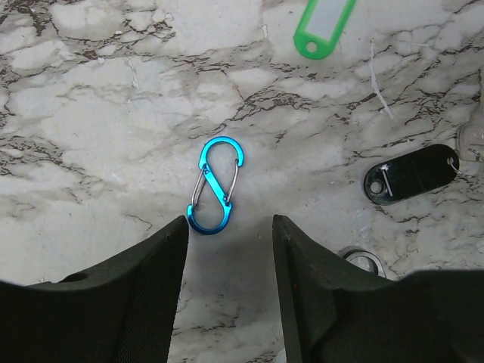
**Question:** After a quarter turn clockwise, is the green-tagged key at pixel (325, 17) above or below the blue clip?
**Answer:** below

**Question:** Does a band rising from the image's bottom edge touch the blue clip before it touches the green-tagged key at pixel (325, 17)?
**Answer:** yes

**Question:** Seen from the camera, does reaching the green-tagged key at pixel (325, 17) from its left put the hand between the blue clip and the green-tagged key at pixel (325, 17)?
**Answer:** yes

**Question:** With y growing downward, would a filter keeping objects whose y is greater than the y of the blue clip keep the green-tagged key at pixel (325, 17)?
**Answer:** no

